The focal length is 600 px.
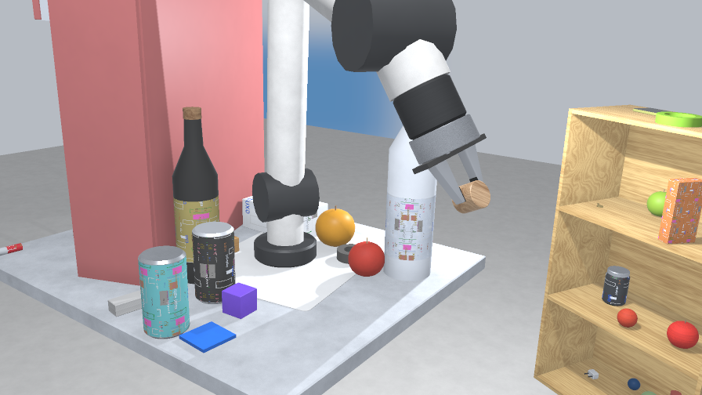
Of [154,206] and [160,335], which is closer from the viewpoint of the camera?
[160,335]

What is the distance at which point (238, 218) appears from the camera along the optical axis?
1.333 m

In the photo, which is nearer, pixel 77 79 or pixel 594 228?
pixel 77 79

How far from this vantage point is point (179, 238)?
1.036 meters

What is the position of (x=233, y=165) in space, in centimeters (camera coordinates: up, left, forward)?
(6.7, 24.9, 128.3)

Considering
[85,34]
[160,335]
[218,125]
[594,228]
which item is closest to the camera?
[160,335]

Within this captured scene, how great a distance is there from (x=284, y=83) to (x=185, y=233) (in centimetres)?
30.8

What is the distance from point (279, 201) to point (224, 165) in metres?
0.207

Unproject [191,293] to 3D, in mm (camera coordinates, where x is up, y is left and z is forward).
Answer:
(-162, 269, 1018)

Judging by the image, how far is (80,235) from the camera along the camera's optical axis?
104.3 centimetres

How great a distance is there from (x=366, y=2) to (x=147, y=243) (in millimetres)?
614

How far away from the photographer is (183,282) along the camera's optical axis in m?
0.869

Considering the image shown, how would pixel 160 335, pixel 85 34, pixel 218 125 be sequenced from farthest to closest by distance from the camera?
pixel 218 125 → pixel 85 34 → pixel 160 335

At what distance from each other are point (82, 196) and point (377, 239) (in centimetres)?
58.3

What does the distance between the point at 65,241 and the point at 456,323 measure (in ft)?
5.524

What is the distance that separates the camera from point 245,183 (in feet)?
4.436

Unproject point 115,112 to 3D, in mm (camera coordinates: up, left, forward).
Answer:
(135, 374, 960)

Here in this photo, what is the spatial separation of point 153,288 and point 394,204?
0.431 meters

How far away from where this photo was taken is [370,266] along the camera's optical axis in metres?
1.070

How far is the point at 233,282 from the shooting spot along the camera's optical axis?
0.993 m

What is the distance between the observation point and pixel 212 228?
0.969 m

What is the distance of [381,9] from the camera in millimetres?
586
